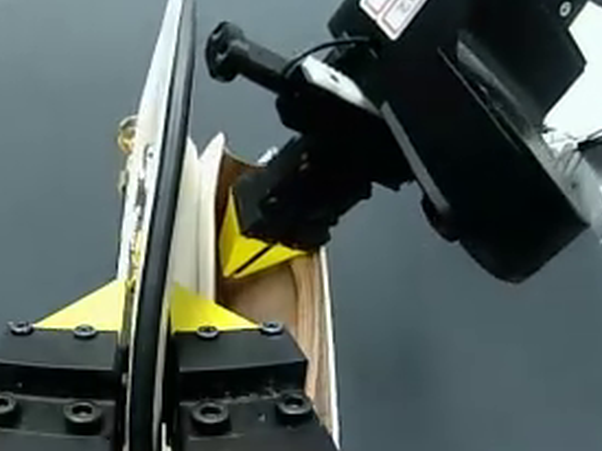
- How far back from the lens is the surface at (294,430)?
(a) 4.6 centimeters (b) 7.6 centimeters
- (b)
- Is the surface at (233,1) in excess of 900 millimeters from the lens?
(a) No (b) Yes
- (a)
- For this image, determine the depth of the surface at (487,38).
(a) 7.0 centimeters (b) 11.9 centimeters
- (b)
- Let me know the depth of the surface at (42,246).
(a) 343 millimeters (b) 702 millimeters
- (a)
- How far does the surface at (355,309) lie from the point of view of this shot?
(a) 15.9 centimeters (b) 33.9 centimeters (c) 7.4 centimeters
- (b)
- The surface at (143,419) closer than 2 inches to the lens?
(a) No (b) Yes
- (a)
